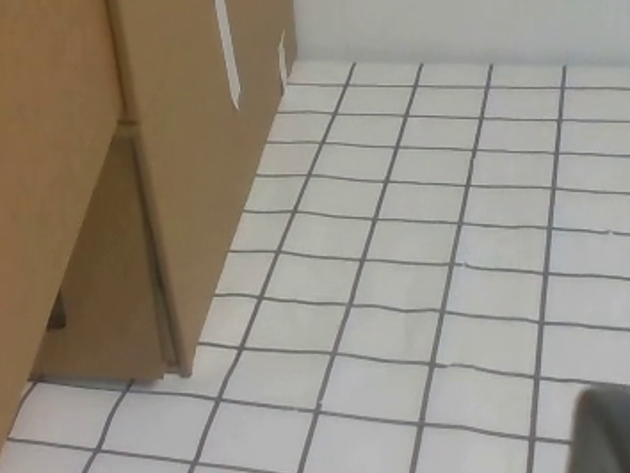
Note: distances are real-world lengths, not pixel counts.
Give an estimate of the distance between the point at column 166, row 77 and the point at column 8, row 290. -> The real-world distance between the point at column 166, row 77 and the point at column 8, row 290 is approximately 16 centimeters.
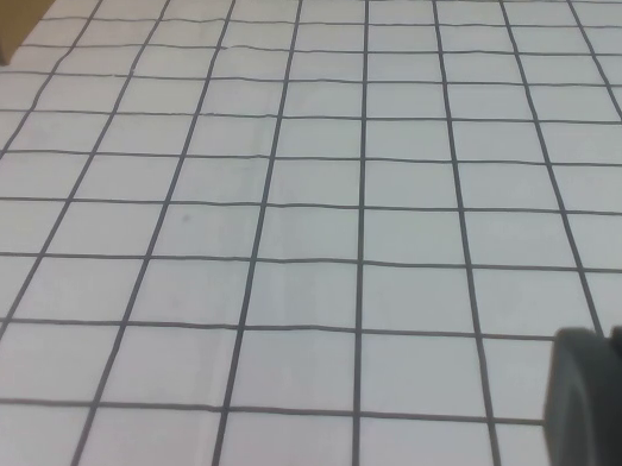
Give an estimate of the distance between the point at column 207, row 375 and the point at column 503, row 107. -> The real-world distance between the point at column 207, row 375 and the point at column 503, row 107 is approximately 24 centimeters.
